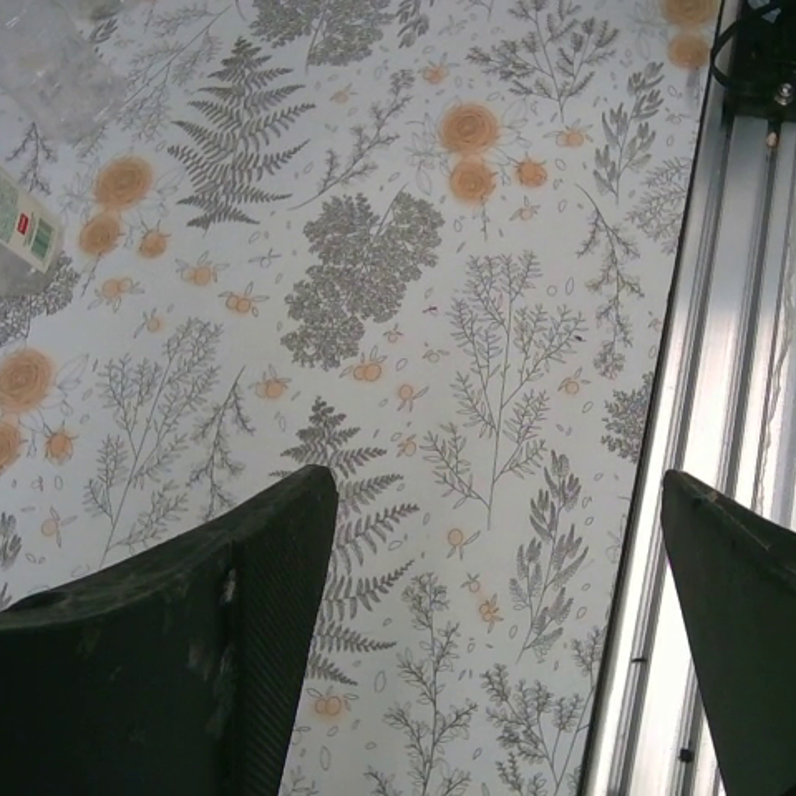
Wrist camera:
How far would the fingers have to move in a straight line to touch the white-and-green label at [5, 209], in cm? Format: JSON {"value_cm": 38.8}
